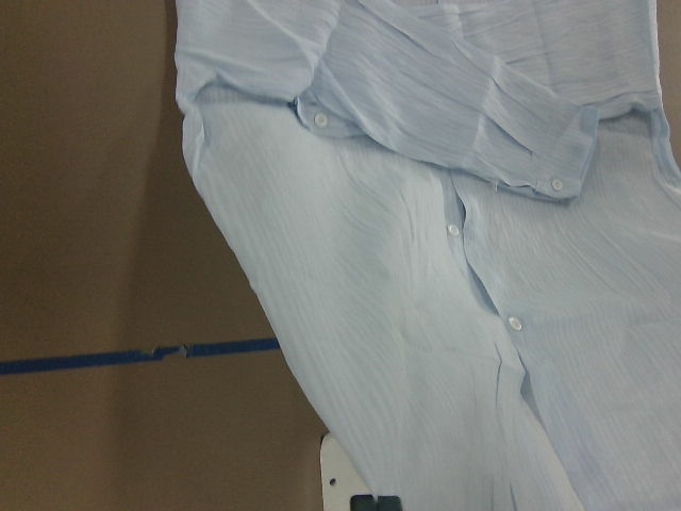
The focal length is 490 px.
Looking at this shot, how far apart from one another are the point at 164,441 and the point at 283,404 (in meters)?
0.099

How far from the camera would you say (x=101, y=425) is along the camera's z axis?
38.5 cm

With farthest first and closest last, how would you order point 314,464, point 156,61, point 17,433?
1. point 314,464
2. point 156,61
3. point 17,433

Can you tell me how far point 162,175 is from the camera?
404mm

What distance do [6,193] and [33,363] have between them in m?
0.130

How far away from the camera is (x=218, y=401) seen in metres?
0.411

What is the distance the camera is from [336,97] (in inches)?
15.42

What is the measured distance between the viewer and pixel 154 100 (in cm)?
40.3

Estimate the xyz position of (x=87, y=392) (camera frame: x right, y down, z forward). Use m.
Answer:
(-0.196, 0.104, 0.383)

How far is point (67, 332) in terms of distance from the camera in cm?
38.2

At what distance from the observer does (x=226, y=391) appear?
414 millimetres

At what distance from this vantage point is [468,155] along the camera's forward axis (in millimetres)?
428

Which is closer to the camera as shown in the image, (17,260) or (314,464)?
(17,260)

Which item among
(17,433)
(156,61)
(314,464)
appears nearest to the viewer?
(17,433)

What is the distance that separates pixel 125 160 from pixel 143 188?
2.6cm

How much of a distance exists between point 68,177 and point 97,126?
46 mm

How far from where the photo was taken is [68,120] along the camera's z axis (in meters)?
0.385

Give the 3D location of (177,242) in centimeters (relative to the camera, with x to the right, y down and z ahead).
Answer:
(-13.5, -1.3, 40.7)

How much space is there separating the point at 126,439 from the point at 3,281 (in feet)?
0.498

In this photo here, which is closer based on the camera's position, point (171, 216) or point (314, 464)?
point (171, 216)

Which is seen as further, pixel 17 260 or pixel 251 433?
pixel 251 433

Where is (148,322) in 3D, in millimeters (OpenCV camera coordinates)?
(-155, 51, 400)

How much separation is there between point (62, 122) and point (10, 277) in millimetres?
124
